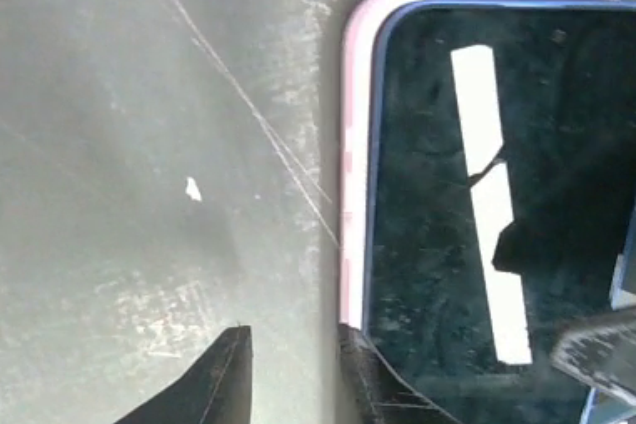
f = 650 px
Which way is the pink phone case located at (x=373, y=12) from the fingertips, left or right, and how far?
0.019 m to the right
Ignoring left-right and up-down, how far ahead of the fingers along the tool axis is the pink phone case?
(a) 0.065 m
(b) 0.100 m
(a)
